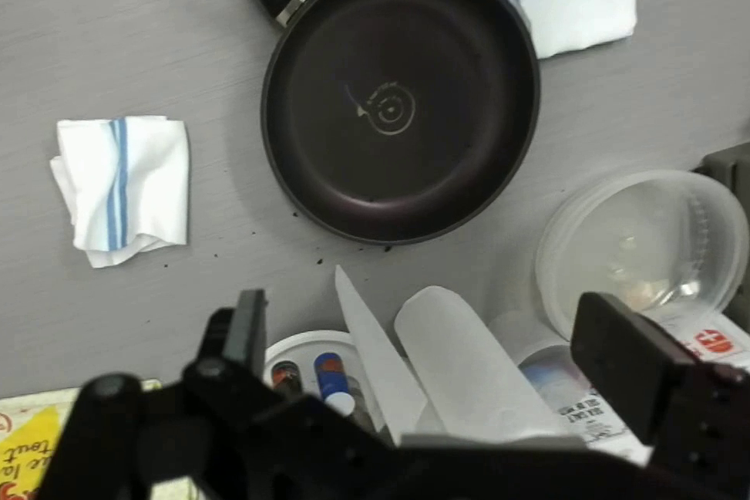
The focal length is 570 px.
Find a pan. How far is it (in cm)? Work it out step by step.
Position in the image: (400, 107)
Opposite edges: (261, 106), (538, 106)
Size in pixels = 538 - 261 = 277 px
Real size ≈ 29.2 cm
Depth = focal length × real size / size in pixels = 570 × 29.2 / 277 = 60.1 cm
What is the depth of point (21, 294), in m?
0.706
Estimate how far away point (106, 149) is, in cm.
60.0
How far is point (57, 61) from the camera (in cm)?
60.5
